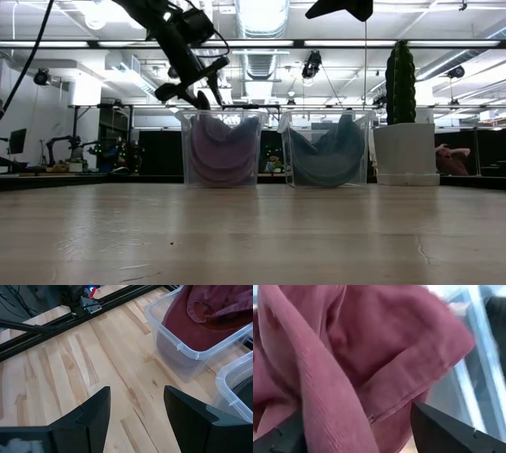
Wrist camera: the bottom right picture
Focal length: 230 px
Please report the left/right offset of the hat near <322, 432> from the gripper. It's 1.8 cm left.
